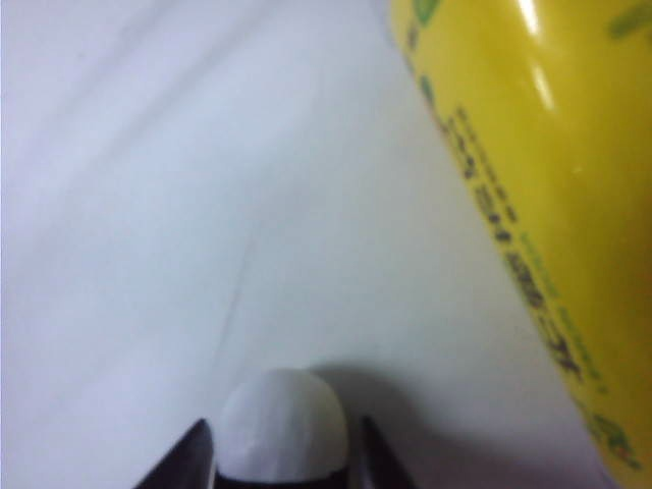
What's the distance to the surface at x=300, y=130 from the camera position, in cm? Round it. 11 cm.
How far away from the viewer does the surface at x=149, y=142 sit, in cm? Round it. 11 cm.
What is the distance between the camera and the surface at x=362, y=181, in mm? 107 mm.
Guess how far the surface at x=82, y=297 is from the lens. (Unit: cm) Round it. 12 cm.
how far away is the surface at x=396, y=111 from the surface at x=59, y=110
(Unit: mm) 85 mm.
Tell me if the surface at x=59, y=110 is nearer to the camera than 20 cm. Yes.
